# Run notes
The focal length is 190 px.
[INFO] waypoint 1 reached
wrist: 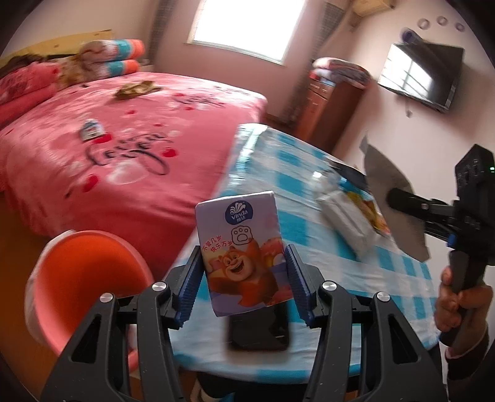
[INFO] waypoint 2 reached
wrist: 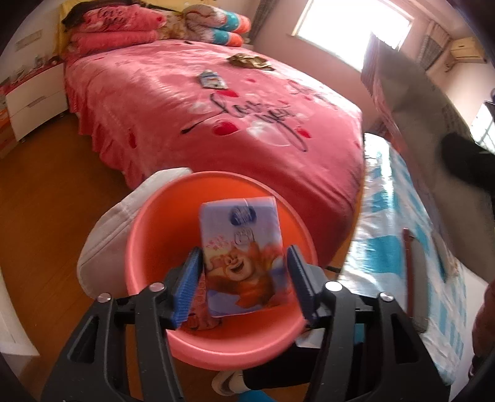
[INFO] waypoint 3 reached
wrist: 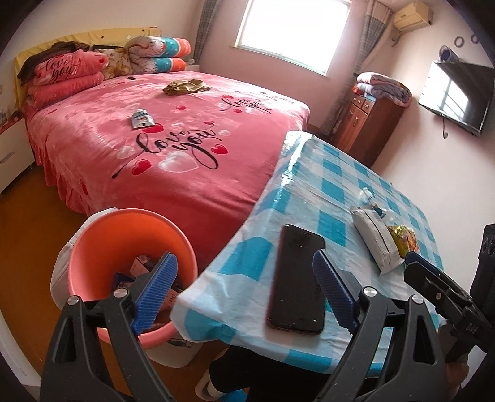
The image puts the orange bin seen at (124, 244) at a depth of 32.0 centimeters.
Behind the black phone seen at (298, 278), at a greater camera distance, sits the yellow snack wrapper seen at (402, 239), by 9.0 centimeters.
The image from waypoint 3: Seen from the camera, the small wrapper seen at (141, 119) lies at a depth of 59.1 centimeters.
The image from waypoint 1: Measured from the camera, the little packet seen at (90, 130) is 47.0 centimeters away.
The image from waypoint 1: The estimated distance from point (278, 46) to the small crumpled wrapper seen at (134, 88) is 222.2 centimeters.
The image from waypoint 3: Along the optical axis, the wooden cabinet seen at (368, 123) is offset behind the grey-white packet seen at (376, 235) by 108.6 centimeters.
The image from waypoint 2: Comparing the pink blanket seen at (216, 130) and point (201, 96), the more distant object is point (201, 96).
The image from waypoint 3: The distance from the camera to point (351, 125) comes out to 169.1 centimeters.
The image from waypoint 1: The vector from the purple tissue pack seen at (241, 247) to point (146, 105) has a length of 92.7 centimeters.
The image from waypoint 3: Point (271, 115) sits 91.1 centimeters from the camera.
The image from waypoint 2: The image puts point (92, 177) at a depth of 69.5 centimeters.
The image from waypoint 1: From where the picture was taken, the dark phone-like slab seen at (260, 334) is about 14.5 centimeters away.
